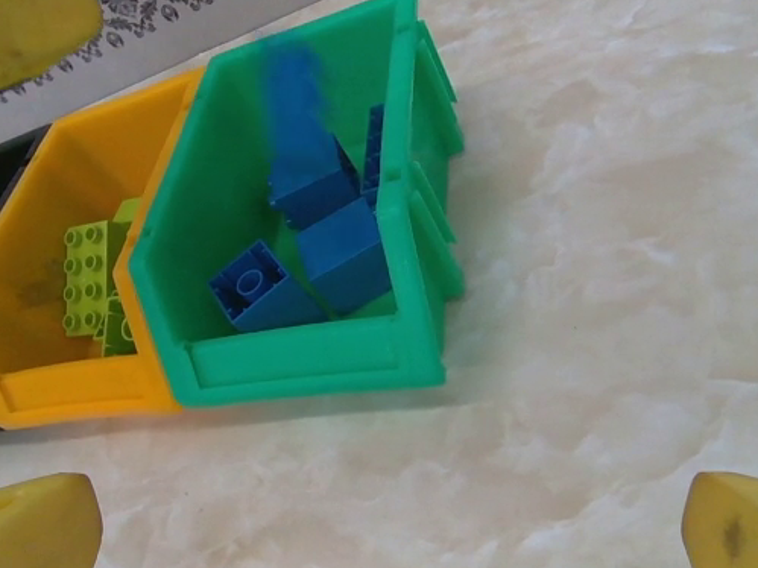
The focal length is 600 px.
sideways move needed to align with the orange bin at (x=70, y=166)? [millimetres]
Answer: Left by 194 millimetres
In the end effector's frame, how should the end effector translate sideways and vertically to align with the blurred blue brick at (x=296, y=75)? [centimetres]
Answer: Left by 4.8 centimetres, up by 3.2 centimetres
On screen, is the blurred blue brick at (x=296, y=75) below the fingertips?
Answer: No
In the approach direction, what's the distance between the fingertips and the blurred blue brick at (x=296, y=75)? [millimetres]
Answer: 260 millimetres
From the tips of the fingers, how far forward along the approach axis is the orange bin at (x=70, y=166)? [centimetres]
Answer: 28.8 centimetres
